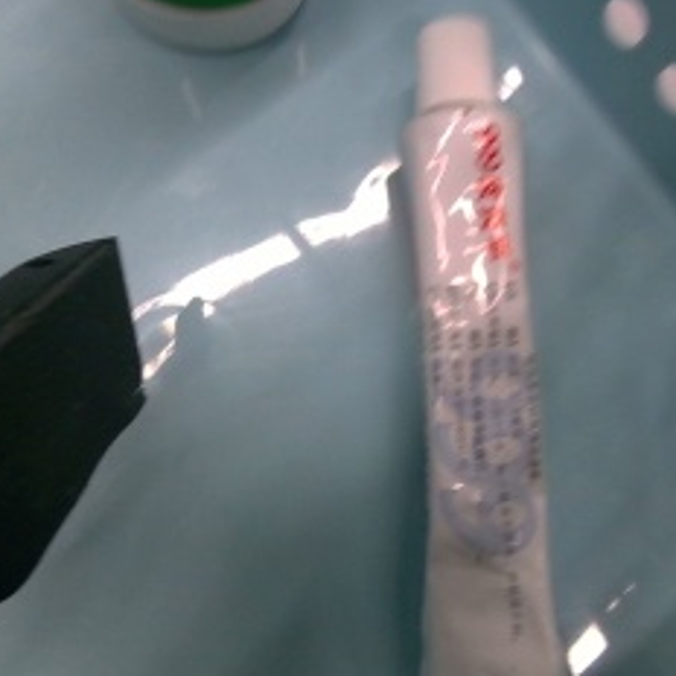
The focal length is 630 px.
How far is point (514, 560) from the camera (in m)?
0.10
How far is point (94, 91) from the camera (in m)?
0.12
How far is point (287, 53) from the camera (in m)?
0.12
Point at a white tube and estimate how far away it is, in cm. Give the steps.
Location: (490, 633)
Edge pixels: (425, 349), (530, 345)
Apparent size = sqrt((530 - 425)^2 + (349 - 345)^2) = 105 px
Actual size ≈ 1.6 cm
Depth = focal length * actual size / apparent size = 630 * 1.6 / 105 = 9.6 cm
